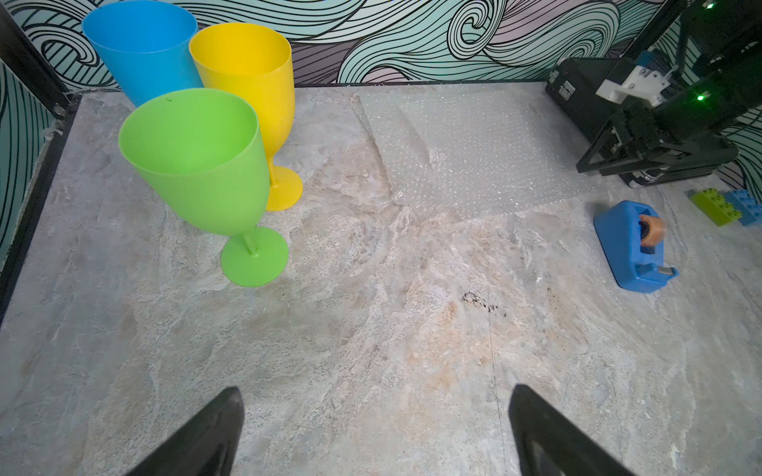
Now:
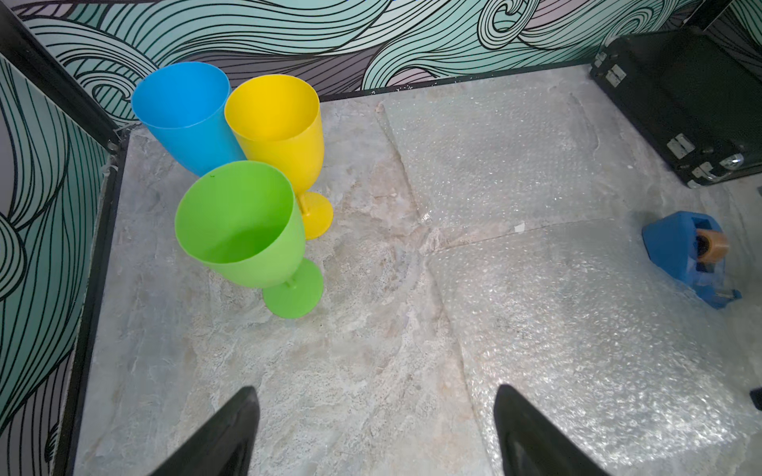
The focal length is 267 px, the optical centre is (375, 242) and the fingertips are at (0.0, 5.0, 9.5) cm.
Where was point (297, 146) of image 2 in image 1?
[265, 87]
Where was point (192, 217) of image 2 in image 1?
[140, 135]
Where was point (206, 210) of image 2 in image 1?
[158, 132]
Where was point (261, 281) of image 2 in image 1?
[215, 219]
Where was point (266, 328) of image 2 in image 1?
[221, 296]
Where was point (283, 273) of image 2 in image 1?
[242, 216]
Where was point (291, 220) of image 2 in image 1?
[253, 143]
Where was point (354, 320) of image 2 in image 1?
[319, 291]
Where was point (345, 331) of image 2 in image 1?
[310, 301]
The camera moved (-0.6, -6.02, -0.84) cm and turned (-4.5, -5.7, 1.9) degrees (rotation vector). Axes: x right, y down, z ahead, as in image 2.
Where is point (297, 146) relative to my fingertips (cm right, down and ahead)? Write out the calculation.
Match in image 1: (265, 87)
Lens distortion: small
Corrected for the turn = (265, 87) rotated by (4.5, 5.7, -1.9) degrees = (285, 67)
Parallax in y = 67 − 146 = -79 px
Pixels from centre = 67 − 242 = -175 px
Depth = (focal length × move down − pixels from centre × move ahead) / parallax = (267 × (-6.02) − (-175) × (-0.84)) / (-79) = (-1607.34 − 147) / (-79) = -1754.34 / (-79) = 22.2 cm
Right of the camera ≈ -6.6 cm
Down from the camera ≈ -7.5 cm
From the fingertips = (right, down, depth) − fingertips = (-6.6, -7.5, 22.2) − (0.0, 5.0, 9.5) = (-6.6, -12.5, 12.7) cm
Between the fingers? no
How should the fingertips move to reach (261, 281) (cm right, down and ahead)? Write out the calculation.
Match in image 1: (215, 219)
Lens distortion: small
Corrected for the turn = (215, 219) rotated by (4.5, 5.7, -1.9) degrees = (247, 204)
Parallax in y = 204 − 281 = -77 px
Pixels from centre = 204 − 242 = -38 px
Depth = (focal length × move down − pixels from centre × move ahead) / parallax = (267 × (-6.02) − (-38) × (-0.84)) / (-77) = (-1607.34 − 31.92) / (-77) = -1639.26 / (-77) = 21.3 cm
Right of the camera ≈ -9.1 cm
Down from the camera ≈ 2.9 cm
From the fingertips = (right, down, depth) − fingertips = (-9.1, 2.9, 21.3) − (0.0, 5.0, 9.5) = (-9.1, -2.1, 11.8) cm
Between the fingers? no
